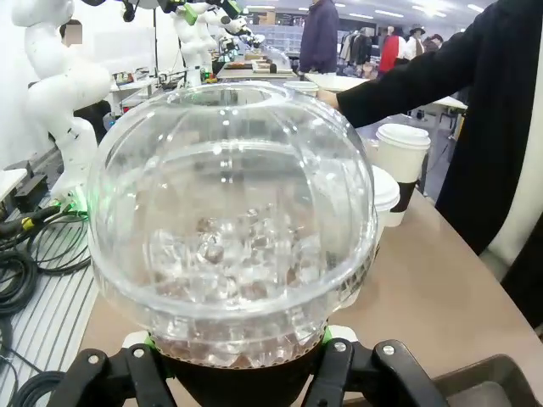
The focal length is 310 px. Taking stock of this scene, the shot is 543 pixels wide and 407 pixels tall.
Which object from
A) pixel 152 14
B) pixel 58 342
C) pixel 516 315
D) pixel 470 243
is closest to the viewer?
pixel 516 315

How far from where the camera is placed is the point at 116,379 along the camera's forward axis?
8.2 centimetres

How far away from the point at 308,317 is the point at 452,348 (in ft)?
1.076

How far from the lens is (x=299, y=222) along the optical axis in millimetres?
82

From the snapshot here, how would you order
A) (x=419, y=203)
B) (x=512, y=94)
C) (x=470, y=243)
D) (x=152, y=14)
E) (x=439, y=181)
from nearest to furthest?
(x=512, y=94)
(x=470, y=243)
(x=419, y=203)
(x=152, y=14)
(x=439, y=181)

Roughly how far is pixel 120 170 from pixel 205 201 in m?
0.028

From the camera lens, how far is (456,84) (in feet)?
1.627

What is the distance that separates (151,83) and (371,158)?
2.152m

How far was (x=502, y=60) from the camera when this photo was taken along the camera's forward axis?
35.5cm

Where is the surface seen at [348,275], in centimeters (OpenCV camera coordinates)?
(2.1, 1.8, 8.3)

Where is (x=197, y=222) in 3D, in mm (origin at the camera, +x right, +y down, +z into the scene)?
(-20, 3, 80)

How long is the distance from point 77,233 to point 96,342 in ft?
1.660

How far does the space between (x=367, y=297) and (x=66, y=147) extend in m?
0.766

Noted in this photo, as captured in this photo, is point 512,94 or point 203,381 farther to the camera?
point 512,94

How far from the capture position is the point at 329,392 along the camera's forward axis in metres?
0.077

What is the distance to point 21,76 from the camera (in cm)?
193.3

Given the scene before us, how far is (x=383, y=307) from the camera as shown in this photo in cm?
36.0

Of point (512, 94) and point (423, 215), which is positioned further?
point (423, 215)

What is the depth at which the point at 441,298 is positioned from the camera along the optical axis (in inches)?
14.45

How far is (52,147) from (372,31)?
242.35 inches

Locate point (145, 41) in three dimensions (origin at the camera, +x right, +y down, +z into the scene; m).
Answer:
(-1.052, -1.419, 2.131)

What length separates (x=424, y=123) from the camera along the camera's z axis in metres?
4.476
